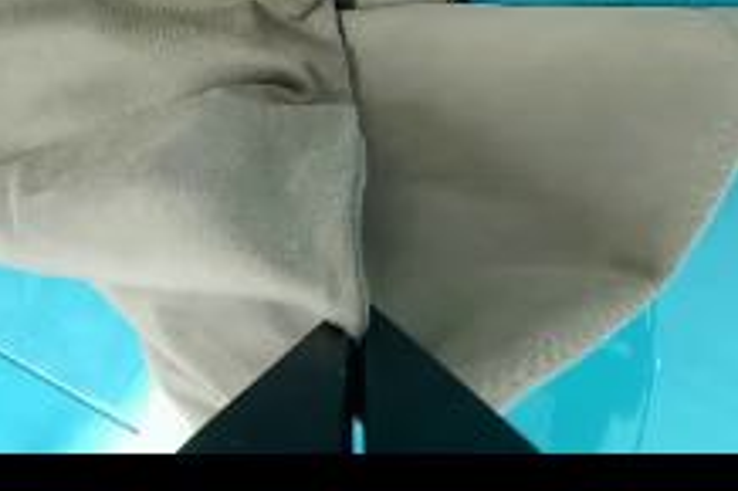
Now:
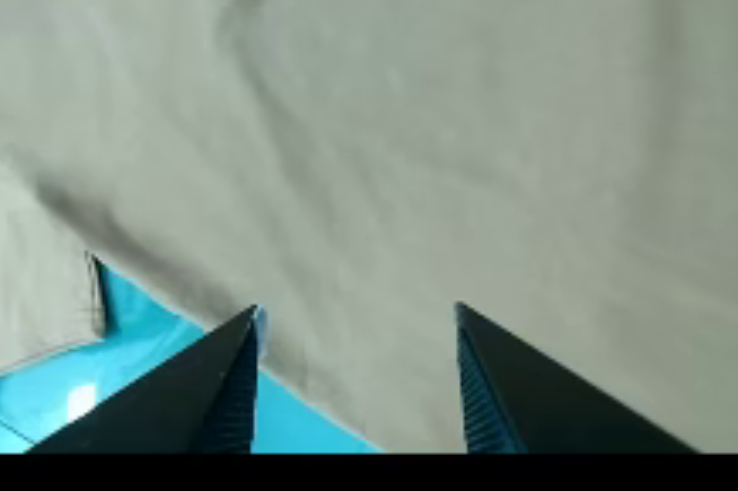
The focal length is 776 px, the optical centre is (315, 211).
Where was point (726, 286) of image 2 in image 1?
out of view
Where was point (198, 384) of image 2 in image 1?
on the gripper
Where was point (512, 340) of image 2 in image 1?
on the gripper
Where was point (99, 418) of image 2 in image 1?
on the gripper
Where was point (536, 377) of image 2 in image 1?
on the gripper
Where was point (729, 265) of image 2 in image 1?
out of view
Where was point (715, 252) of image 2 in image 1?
out of view
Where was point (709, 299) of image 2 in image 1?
out of view
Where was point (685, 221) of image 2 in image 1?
out of view
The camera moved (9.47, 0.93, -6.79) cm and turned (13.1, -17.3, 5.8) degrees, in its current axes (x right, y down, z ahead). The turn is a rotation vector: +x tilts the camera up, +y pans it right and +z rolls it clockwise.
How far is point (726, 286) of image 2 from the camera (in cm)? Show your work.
In image 1: out of view, so can't triangulate
Depth ≈ 28.0 cm
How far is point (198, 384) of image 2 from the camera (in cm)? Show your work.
In image 1: it moves with the camera, so can't triangulate
Depth ≈ 12.8 cm
